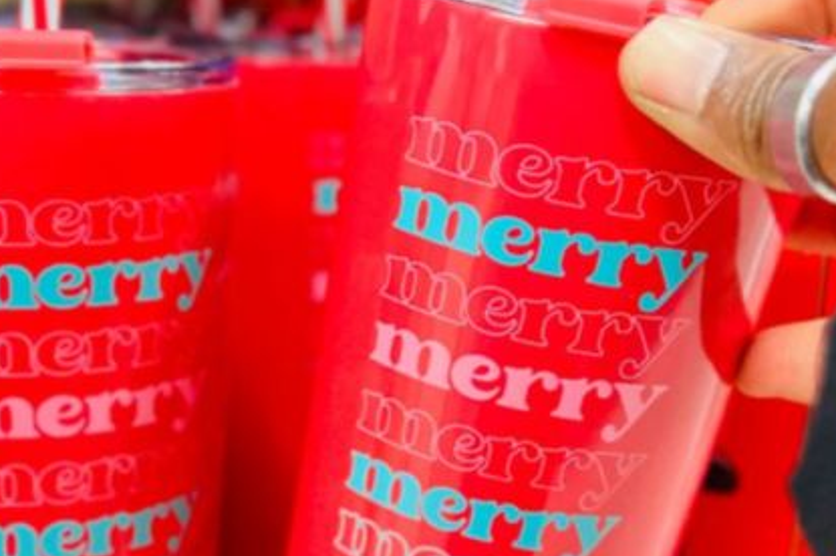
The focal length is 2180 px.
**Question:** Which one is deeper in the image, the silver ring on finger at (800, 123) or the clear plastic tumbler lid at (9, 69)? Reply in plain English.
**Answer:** The more distant is the clear plastic tumbler lid.

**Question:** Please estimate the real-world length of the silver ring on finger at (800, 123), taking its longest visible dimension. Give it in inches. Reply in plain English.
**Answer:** Somewhere around 0.9 inches.

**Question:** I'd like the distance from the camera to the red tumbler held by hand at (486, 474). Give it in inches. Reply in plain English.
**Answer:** The depth is 16.2 inches.

